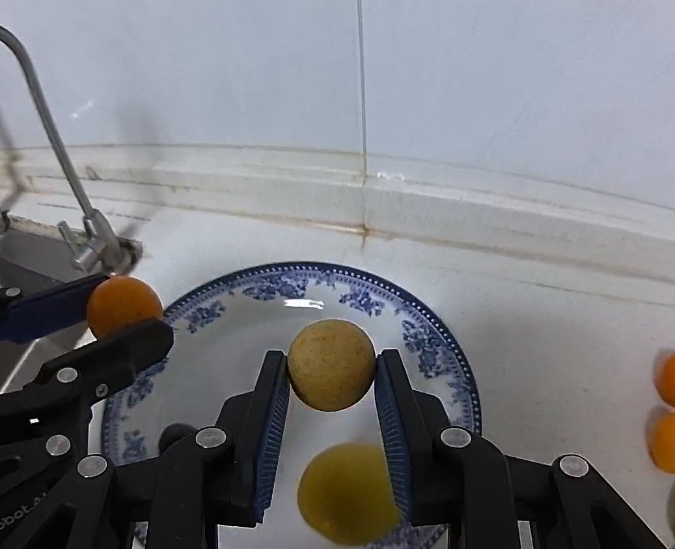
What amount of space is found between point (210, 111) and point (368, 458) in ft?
0.923

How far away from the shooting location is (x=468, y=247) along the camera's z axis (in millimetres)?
306

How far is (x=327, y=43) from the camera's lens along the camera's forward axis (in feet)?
0.775

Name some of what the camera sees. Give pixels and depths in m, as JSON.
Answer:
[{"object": "tan round fruit", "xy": [330, 373], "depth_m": 0.108}, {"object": "lemon", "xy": [349, 493], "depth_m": 0.148}]

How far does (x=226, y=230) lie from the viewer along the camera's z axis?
340mm

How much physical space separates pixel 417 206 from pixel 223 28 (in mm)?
198

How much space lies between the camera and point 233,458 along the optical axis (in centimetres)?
7.6

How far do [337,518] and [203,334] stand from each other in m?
0.153

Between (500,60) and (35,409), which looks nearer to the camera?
(35,409)

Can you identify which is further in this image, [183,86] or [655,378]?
[183,86]

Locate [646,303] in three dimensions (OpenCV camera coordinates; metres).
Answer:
(0.248, 0.027, 0.252)

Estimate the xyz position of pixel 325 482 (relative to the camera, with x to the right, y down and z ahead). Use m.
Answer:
(-0.005, 0.088, 0.153)

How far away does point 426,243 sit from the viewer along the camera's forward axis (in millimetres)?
314

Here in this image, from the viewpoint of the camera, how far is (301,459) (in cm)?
19.7

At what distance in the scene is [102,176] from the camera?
377mm

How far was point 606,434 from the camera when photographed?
189 millimetres

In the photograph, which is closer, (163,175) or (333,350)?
(333,350)

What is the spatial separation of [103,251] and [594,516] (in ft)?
1.212
